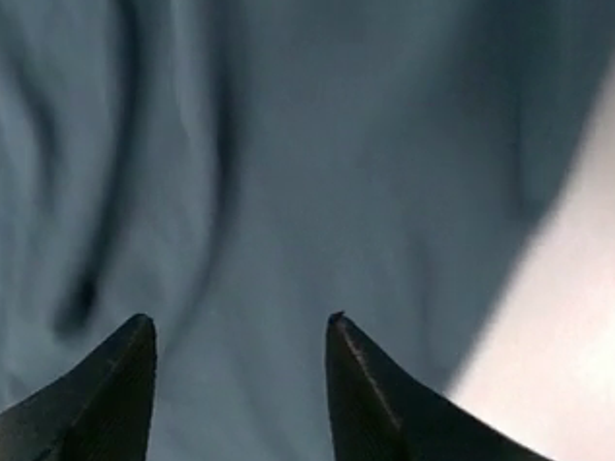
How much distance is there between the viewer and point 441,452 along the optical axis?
0.270 feet

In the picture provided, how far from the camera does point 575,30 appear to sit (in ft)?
0.593

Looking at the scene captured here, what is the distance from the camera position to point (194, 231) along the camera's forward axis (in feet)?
0.810

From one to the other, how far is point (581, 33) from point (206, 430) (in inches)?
7.64

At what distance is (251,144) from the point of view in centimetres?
22.8

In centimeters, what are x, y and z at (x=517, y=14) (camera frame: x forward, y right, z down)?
(18.5, 4.9, -5.2)

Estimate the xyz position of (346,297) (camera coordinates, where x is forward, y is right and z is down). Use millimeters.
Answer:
(237, 11, 20)

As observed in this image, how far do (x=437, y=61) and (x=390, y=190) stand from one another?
39 millimetres

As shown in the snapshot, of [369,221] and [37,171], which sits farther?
[37,171]

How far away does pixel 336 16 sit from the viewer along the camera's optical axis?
0.666 feet

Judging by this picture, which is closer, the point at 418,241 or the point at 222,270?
the point at 418,241

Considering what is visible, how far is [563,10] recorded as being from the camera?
18.0 cm

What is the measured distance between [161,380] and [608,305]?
0.161 metres

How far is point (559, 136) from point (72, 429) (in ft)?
0.476

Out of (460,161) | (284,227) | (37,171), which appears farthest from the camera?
(37,171)

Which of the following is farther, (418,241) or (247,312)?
(247,312)

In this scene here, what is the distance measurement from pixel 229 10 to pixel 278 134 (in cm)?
3.8

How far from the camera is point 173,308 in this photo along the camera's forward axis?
263 mm

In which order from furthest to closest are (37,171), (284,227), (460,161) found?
(37,171) → (284,227) → (460,161)

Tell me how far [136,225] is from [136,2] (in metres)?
0.074

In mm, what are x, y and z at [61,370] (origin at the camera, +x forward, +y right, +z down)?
(309, -103, 58)

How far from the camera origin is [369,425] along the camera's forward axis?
0.107 m

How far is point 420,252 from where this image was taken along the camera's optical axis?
221 millimetres
